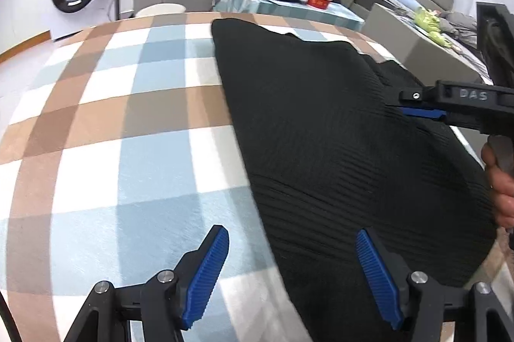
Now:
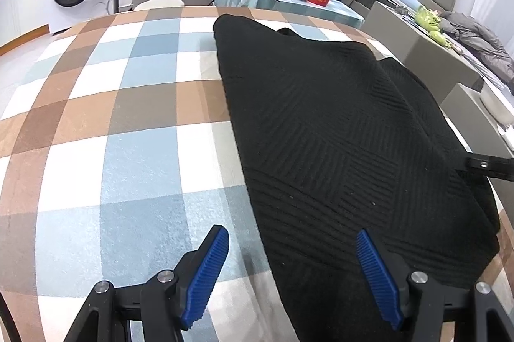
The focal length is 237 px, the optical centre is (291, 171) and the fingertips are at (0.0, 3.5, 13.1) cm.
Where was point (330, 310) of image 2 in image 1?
[337, 302]
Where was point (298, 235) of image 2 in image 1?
[299, 232]
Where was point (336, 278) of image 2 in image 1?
[336, 271]
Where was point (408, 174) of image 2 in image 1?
[404, 170]
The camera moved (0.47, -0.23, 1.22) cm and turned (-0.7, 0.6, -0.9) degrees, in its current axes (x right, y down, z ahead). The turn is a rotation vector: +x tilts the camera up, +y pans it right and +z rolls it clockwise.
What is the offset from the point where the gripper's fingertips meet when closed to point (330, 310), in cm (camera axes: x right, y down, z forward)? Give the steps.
Match in image 1: (337, 302)
Lens distortion: too large to triangulate
Depth ~ 13.6 cm
Right of the camera ~ 2.6 cm
Down from the camera ~ 9.3 cm
Offset = (right, down, depth) - fingertips = (2.6, 9.3, 13.6) - (0.0, 3.5, 13.1) = (2.6, 5.8, 0.5) cm
If I closed now, would that point be between the fingertips? no
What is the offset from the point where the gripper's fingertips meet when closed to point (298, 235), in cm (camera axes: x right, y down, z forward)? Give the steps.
Match in image 1: (299, 232)
Lens distortion: small
Corrected for the turn = (299, 232) rotated by (0.7, -0.6, 0.9) degrees = (296, 229)
Parallax in y = 229 - 235 = -6 px, too small to triangulate
Depth ~ 15.6 cm
Right of the camera ~ 0.5 cm
Down from the camera ~ 4.4 cm
Offset = (right, down, depth) - fingertips = (0.5, 4.4, 15.6) - (0.0, 3.5, 13.1) = (0.5, 0.9, 2.5) cm
If I closed now, would that point be between the fingertips? no
